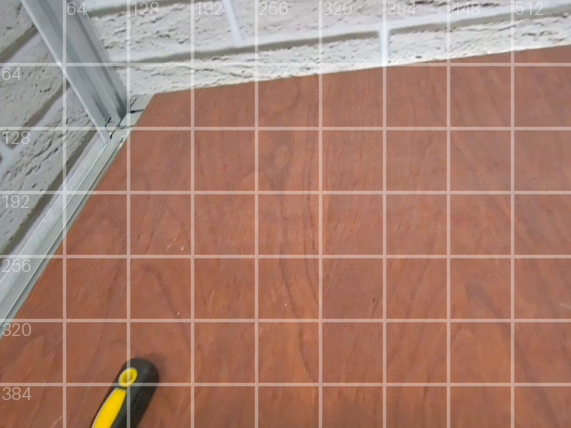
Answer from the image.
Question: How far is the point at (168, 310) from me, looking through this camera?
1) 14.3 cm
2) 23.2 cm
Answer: 2

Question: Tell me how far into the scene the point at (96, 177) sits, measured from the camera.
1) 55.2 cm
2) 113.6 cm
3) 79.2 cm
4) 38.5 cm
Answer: 4

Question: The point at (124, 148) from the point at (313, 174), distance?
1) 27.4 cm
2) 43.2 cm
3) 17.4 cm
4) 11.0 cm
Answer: 3

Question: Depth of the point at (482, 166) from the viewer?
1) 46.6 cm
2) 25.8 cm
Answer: 2

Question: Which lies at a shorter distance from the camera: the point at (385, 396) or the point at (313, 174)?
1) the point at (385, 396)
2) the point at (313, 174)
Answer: 1

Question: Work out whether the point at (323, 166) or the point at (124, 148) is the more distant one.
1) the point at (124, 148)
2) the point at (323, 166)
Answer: 1

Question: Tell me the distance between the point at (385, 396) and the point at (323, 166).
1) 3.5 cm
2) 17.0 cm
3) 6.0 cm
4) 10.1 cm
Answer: 2

